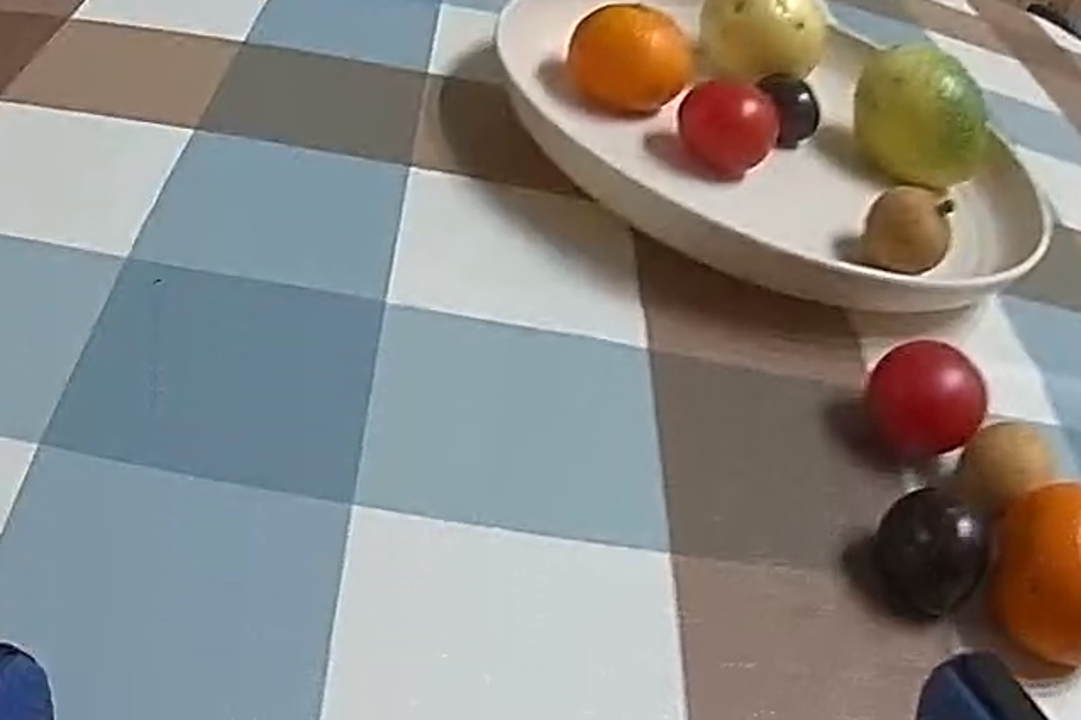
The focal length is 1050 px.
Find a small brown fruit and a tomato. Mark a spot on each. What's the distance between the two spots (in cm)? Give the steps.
Small brown fruit: pixel (912, 224), depth ≈ 29.2 cm
Tomato: pixel (724, 117), depth ≈ 31.6 cm
Difference in the image plane ≈ 6.3 cm
Depth difference = 31.6 − 29.2 = 2.4 cm
Total distance = √(difference in the image plane² + depth difference²) = √(6.3² + 2.4²) = 6.7 cm
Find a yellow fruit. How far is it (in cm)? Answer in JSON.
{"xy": [761, 19], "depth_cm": 35.5}
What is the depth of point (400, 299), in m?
0.257
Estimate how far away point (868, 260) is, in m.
0.311
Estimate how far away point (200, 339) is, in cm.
23.3
